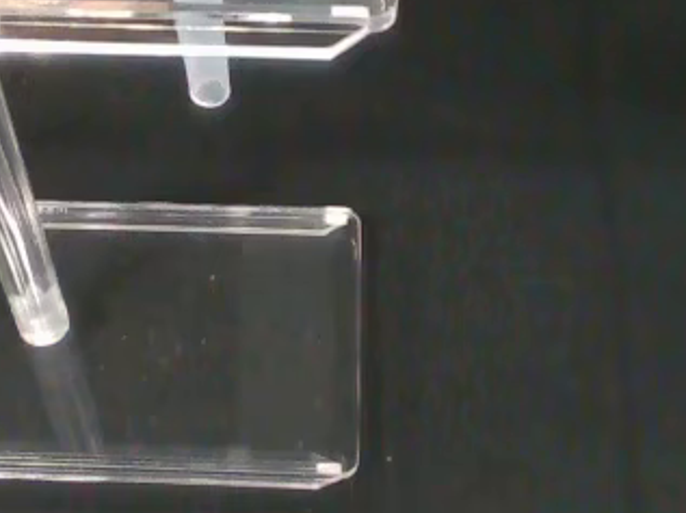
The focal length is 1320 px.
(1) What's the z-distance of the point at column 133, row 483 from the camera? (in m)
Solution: 0.39 m.
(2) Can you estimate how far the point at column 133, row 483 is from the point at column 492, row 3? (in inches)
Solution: 9 in.
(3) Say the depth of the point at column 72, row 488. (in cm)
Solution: 39 cm.
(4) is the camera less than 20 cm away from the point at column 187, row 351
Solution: No.
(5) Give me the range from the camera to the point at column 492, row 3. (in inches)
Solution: 20 in.
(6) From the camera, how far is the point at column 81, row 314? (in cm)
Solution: 42 cm.
